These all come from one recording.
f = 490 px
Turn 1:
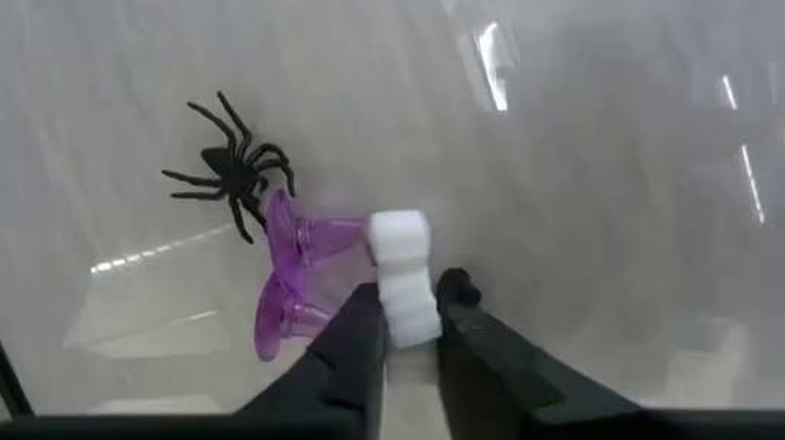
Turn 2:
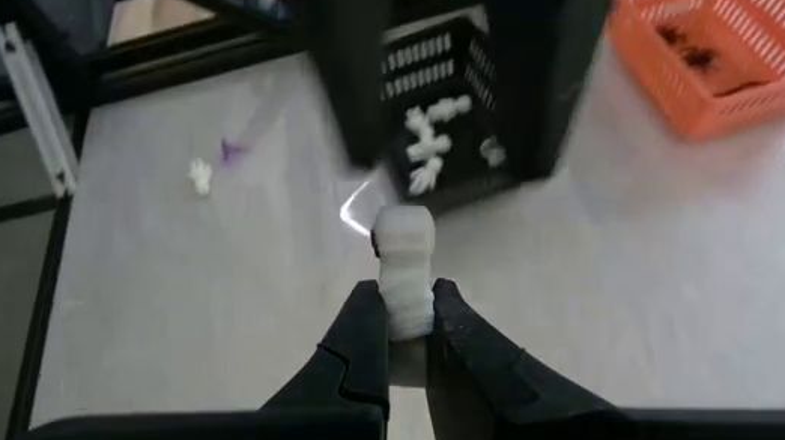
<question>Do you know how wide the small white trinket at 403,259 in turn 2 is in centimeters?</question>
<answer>1.0cm</answer>
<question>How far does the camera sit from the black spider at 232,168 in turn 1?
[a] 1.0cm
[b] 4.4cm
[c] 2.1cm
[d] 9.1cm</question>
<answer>[d]</answer>
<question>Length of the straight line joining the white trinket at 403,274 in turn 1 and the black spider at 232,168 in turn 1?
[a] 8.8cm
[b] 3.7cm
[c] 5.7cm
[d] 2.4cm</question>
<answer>[b]</answer>
